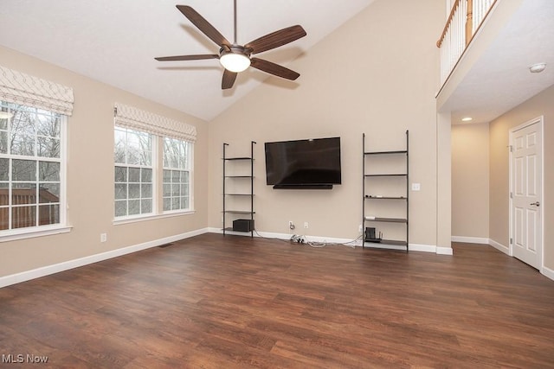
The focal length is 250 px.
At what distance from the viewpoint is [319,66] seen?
5074 mm

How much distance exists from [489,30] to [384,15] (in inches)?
115

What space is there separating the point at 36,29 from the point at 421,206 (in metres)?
5.84

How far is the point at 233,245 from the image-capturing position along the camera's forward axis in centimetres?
475

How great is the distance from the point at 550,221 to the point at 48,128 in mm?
6539

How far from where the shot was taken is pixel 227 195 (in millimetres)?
5875

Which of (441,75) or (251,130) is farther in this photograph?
(251,130)

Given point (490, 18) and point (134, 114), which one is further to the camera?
point (134, 114)

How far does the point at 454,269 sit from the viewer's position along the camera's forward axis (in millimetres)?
3453

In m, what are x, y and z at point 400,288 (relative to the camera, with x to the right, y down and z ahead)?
(1.37, 1.16, 2.79)

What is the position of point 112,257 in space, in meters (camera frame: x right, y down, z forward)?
(-2.57, 1.13, 3.92)

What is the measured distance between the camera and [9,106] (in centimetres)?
290

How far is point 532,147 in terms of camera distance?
139 inches

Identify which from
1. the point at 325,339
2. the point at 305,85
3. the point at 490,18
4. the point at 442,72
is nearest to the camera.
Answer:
the point at 325,339

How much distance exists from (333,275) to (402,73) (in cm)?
375

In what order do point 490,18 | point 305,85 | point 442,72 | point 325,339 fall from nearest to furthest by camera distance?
point 325,339 → point 490,18 → point 442,72 → point 305,85

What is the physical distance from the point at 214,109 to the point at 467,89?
4623 mm

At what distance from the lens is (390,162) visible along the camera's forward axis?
15.1 ft

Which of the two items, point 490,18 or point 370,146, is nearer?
point 490,18

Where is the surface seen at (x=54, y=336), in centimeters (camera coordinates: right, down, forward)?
(-167, 114, 188)

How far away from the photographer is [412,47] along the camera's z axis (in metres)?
4.45

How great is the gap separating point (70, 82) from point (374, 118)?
4.79m

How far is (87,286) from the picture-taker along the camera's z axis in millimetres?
2797
